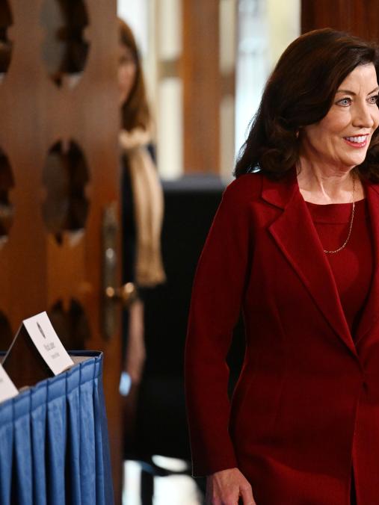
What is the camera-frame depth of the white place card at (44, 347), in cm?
511.8
